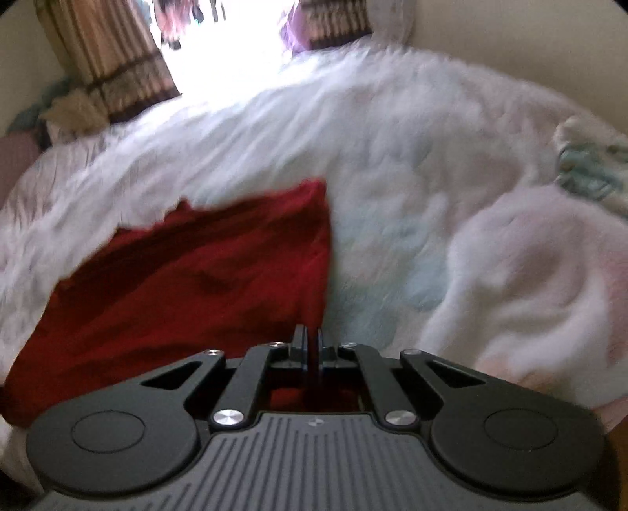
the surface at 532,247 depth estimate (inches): 6.9
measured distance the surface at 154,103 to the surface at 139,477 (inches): 81.7
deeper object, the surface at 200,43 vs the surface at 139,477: surface at 200,43
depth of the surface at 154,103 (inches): 58.5
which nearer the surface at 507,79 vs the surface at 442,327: surface at 442,327
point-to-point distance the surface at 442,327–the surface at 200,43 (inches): 116.3
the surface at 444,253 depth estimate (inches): 8.8
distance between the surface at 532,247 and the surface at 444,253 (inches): 2.9
